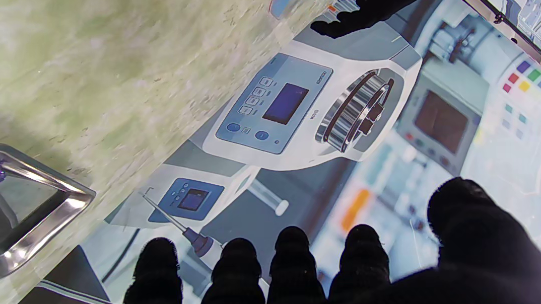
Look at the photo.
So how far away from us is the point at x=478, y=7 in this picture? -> 118.8 centimeters
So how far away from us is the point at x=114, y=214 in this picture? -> 56.2 centimeters
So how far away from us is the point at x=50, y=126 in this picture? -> 22.2 centimeters
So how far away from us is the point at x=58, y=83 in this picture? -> 19.8 centimeters
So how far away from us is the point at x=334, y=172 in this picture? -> 67.7 centimeters
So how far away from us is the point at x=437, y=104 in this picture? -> 84.3 centimeters
